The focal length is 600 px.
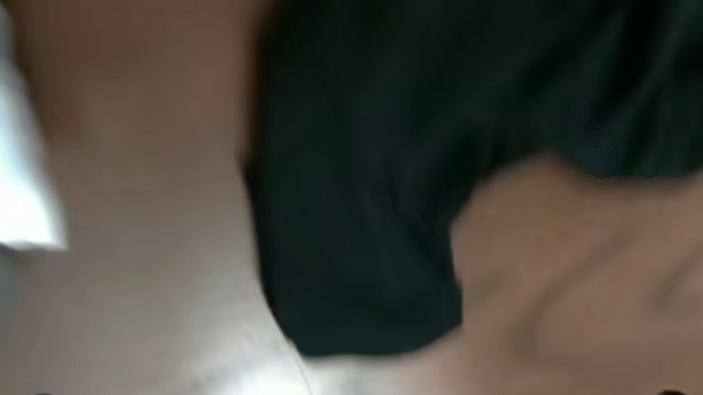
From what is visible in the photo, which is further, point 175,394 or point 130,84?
point 175,394

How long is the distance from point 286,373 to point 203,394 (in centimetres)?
3.9

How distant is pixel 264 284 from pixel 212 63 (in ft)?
0.33

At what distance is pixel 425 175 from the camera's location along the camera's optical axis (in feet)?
0.95

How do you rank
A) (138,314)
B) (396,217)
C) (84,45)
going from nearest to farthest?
1. (84,45)
2. (138,314)
3. (396,217)

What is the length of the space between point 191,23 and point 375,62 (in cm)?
8.1

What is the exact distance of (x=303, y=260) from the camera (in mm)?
279

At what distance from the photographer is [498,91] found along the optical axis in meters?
0.29

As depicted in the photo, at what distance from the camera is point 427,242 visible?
29.5cm

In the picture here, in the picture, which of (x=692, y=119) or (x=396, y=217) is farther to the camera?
(x=692, y=119)

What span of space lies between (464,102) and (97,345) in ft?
0.66

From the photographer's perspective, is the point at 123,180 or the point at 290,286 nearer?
the point at 123,180

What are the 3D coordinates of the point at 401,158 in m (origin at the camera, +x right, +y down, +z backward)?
(0.024, -0.018, -0.285)

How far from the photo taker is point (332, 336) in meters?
0.29

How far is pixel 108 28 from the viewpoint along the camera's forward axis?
243 mm

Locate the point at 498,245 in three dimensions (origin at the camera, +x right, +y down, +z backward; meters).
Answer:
(0.075, 0.025, -0.307)

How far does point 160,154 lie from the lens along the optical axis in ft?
0.84

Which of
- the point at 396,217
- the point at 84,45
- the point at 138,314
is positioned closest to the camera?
the point at 84,45

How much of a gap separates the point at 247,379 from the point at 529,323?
150mm

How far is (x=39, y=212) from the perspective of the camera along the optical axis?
18.7 centimetres

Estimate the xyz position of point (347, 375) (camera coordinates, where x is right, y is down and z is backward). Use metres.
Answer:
(-0.002, 0.088, -0.295)

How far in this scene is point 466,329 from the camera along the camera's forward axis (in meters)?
0.31

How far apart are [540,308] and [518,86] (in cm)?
11.8
